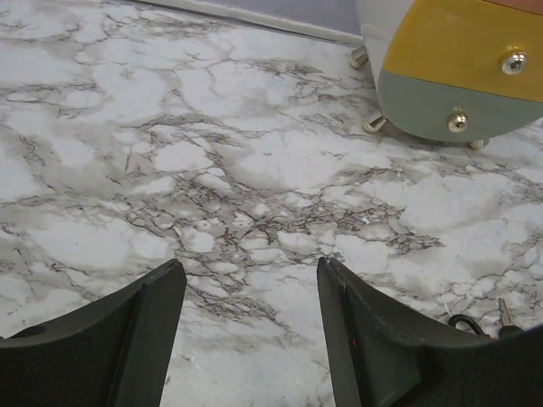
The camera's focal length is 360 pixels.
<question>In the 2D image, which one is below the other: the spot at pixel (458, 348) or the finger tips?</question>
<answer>In the 2D image, the spot at pixel (458, 348) is below the finger tips.</answer>
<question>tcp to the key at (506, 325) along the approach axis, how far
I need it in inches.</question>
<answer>2.3 inches along the approach axis.</answer>
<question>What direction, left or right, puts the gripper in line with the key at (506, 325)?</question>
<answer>Should be right.</answer>
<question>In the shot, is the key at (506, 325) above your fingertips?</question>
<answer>No.</answer>
